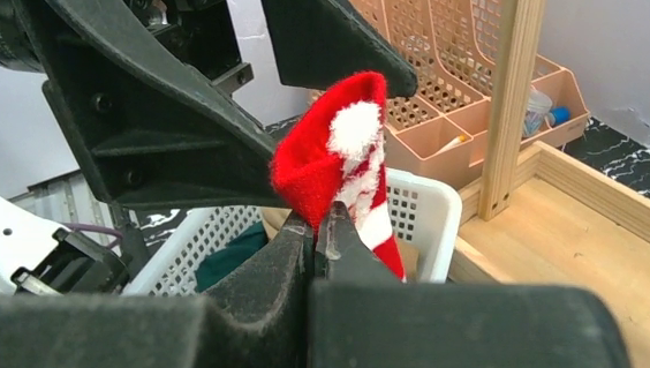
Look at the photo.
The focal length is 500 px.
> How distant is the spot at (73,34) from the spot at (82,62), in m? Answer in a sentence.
As the crow flies, the spot at (82,62) to the spot at (73,34) is 0.010 m.
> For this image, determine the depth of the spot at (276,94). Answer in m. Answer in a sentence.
In camera coordinates, the spot at (276,94) has a depth of 0.839 m.
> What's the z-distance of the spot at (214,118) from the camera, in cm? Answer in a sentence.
The estimated depth of the spot at (214,118) from the camera is 15.4 cm.
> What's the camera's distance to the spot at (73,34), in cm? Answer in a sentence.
From the lens, the spot at (73,34) is about 15.5 cm away.
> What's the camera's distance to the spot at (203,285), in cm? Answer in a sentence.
From the lens, the spot at (203,285) is about 52.1 cm away.
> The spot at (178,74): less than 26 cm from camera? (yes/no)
yes
